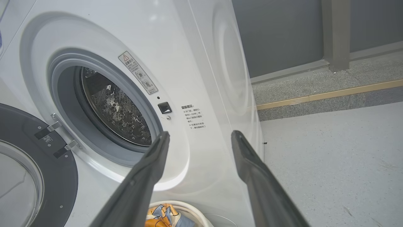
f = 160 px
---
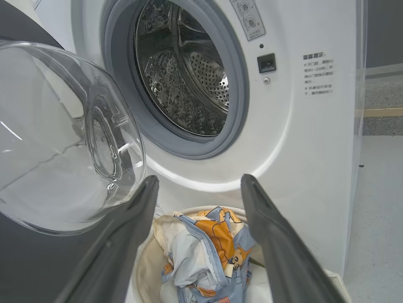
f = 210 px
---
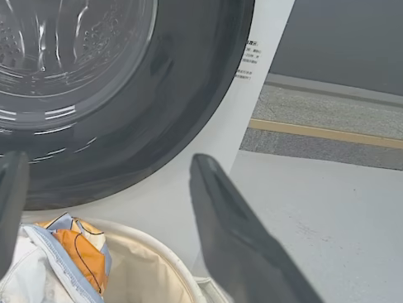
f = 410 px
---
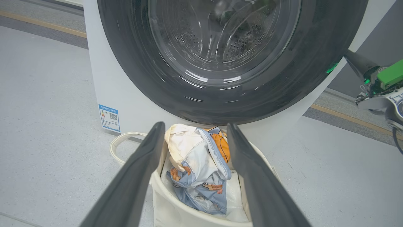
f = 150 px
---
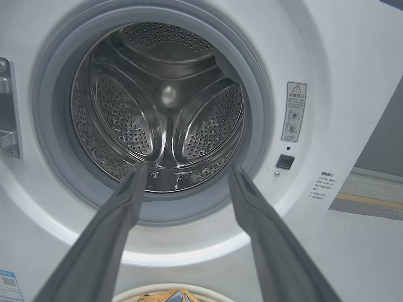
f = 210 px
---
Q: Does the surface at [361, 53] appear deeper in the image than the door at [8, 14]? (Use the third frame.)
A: Yes
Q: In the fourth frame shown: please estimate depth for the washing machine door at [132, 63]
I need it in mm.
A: 368 mm
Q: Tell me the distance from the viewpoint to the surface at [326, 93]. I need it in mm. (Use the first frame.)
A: 777 mm
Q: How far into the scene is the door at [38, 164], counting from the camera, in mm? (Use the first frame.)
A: 401 mm
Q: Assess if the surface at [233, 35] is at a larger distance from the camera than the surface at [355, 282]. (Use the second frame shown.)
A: No
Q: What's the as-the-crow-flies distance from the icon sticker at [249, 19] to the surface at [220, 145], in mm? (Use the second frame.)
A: 219 mm
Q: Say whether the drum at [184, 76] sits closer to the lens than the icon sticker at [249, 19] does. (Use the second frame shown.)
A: No
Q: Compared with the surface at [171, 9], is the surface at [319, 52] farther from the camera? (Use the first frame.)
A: Yes
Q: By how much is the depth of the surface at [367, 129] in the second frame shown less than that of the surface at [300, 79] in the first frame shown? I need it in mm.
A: 172 mm
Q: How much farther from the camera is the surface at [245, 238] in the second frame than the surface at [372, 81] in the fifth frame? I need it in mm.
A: 129 mm
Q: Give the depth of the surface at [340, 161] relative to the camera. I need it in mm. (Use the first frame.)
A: 569 mm
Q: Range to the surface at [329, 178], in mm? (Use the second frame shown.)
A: 298 mm
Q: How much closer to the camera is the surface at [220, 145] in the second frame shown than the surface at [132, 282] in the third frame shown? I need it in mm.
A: 197 mm
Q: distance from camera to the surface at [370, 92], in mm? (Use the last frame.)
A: 263 mm
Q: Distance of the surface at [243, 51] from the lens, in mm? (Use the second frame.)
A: 281 mm
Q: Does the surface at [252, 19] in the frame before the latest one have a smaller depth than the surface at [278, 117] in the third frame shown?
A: Yes
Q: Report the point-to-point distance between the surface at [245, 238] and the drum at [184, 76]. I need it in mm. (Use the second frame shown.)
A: 569 mm
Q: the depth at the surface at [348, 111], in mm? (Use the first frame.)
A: 768 mm
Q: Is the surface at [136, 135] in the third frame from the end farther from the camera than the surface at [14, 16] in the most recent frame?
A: Yes
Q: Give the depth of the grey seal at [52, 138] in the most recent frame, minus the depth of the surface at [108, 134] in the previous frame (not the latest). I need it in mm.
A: -342 mm
